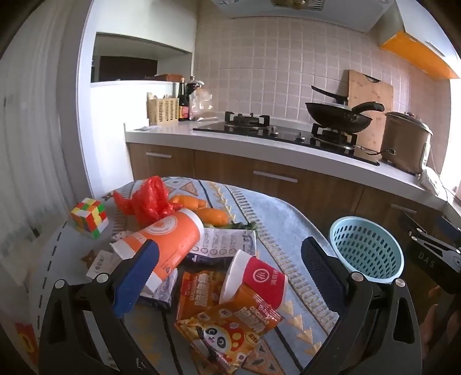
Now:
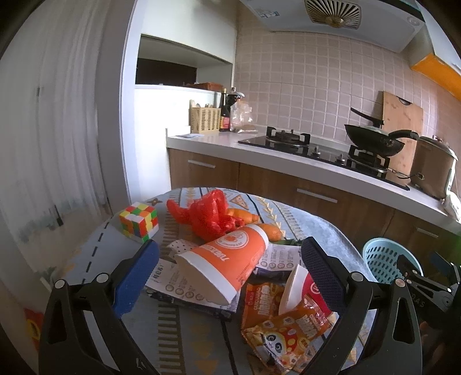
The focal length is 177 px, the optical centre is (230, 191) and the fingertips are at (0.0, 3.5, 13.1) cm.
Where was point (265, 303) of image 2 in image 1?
[202, 293]
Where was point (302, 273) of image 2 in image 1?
[243, 259]
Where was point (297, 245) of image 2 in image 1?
[245, 228]
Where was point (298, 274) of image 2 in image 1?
[238, 260]
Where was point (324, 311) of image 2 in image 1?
[271, 303]
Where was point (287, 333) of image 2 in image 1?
[229, 326]
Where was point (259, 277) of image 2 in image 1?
[199, 265]
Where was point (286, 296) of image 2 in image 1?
[224, 285]
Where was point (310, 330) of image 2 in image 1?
[256, 324]
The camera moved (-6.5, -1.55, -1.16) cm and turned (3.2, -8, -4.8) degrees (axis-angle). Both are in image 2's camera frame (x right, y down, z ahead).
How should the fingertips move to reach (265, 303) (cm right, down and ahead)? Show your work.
In image 1: (202, 293)
Lens distortion: too large to triangulate
Depth by eye ≈ 19.8 cm
Right of the camera ≈ 4.7 cm
Down from the camera ≈ 14.9 cm
Offset = (right, down, depth) − fingertips = (4.7, 14.9, 19.8) − (0.0, 3.5, 13.1) = (4.7, 11.4, 6.7) cm
Is that point where the fingertips would close? no
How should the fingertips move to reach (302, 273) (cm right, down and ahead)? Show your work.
In image 1: (243, 259)
Lens distortion: too large to triangulate
Depth by eye ≈ 21.9 cm
Right of the camera ≈ 10.3 cm
Down from the camera ≈ 11.8 cm
Offset = (right, down, depth) − fingertips = (10.3, 11.8, 21.9) − (0.0, 3.5, 13.1) = (10.3, 8.3, 8.8) cm
Is that point where the fingertips would close? no
